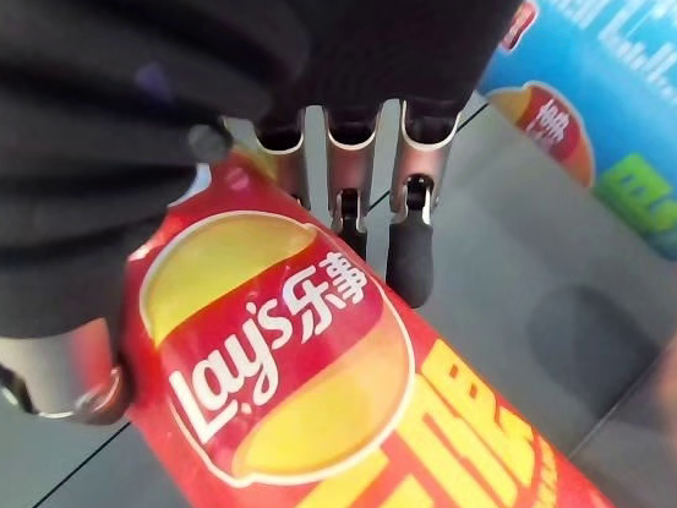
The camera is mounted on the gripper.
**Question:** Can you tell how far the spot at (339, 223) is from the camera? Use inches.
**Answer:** 5.5 inches

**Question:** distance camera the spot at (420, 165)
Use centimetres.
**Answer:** 12.1 centimetres

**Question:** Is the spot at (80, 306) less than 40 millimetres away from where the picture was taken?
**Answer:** no

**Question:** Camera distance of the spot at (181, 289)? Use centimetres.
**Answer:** 8.2 centimetres

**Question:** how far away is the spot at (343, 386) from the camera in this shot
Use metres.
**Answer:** 0.075 metres

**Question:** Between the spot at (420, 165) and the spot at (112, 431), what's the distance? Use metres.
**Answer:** 0.246 metres

